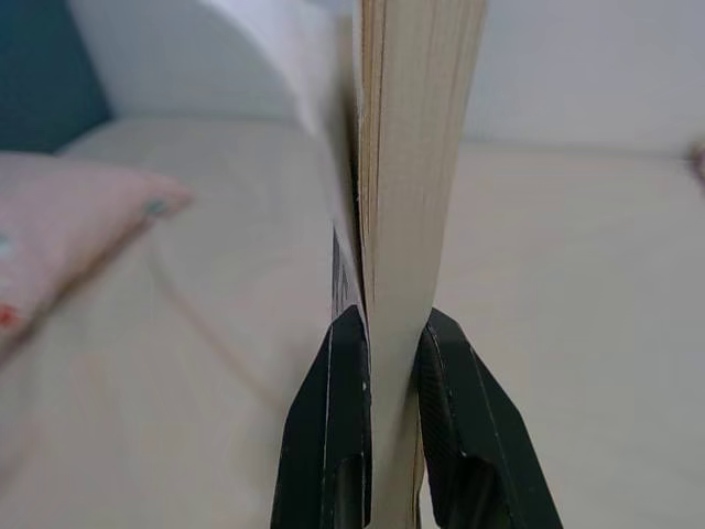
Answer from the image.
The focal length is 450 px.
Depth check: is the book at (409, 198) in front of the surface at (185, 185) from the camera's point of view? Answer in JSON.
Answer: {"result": true}
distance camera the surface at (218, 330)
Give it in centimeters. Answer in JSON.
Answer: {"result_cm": 54.0}
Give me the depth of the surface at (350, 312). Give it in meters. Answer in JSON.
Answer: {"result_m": 0.090}
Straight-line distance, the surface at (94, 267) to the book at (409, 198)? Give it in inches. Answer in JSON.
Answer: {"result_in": 26.9}
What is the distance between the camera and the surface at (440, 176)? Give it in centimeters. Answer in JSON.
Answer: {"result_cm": 7.4}
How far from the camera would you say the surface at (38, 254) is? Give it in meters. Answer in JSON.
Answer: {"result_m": 0.562}
